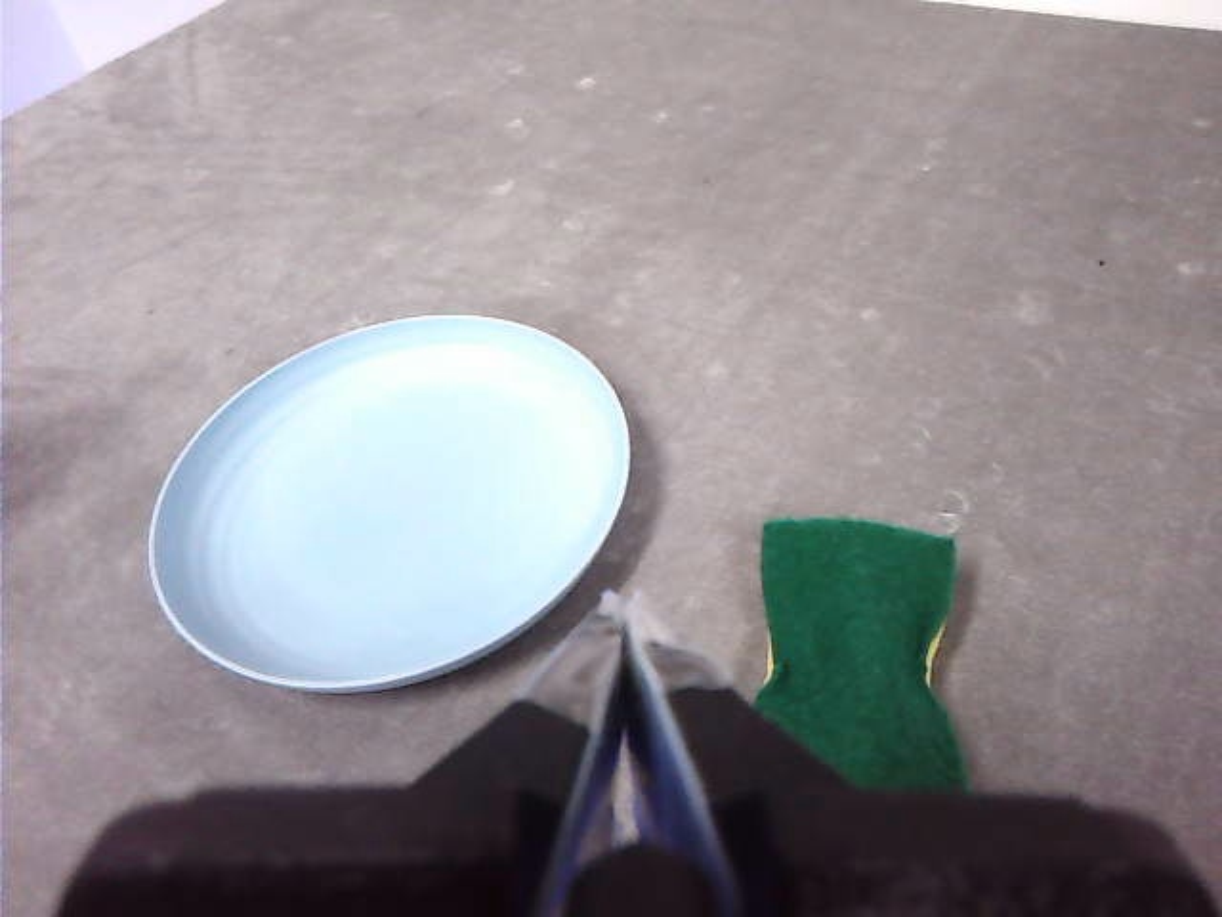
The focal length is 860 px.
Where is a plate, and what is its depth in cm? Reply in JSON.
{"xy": [405, 491], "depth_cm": 38.3}
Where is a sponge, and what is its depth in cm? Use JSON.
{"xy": [860, 591], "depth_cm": 28.8}
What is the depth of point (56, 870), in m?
0.291
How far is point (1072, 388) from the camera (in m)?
0.385
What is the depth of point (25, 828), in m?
0.301
